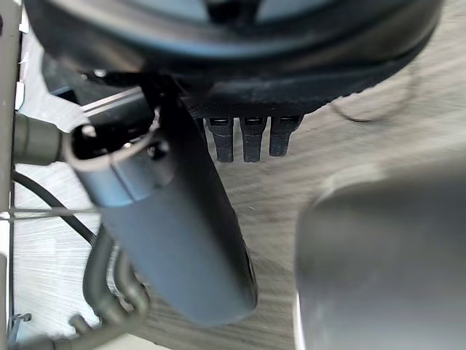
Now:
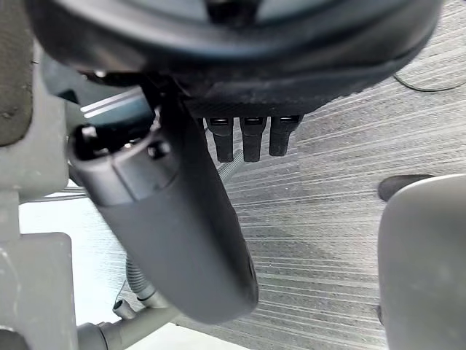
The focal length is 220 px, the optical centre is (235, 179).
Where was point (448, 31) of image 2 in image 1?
hidden
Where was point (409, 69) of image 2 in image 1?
[347, 102]
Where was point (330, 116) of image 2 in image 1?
hidden
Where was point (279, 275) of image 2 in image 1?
hidden
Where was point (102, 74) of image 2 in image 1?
on the gripper
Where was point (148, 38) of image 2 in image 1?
on the gripper
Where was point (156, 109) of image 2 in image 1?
on the gripper
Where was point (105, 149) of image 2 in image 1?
on the gripper
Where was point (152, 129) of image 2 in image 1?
on the gripper
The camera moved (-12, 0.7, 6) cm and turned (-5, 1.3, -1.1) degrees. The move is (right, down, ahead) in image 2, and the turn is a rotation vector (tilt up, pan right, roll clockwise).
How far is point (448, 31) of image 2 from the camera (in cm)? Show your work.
Same point in image 1: hidden, so can't triangulate
Depth by eye ≈ 46.7 cm
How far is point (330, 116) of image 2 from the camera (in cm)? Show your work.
Same point in image 1: hidden, so can't triangulate
Depth by eye ≈ 60.1 cm
